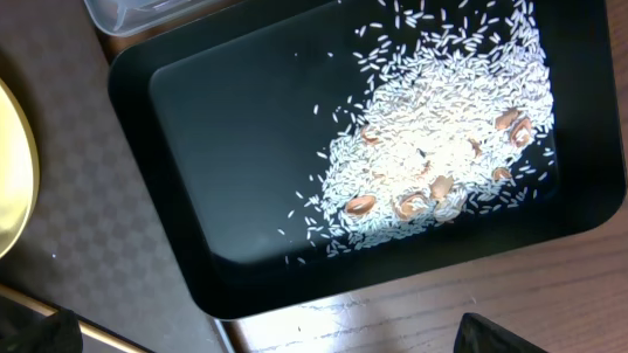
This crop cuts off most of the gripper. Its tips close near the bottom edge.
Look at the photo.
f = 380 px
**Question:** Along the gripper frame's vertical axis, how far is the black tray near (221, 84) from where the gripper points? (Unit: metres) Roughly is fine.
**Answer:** up by 0.04

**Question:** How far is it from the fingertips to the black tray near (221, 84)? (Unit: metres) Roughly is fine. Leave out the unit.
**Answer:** 0.20

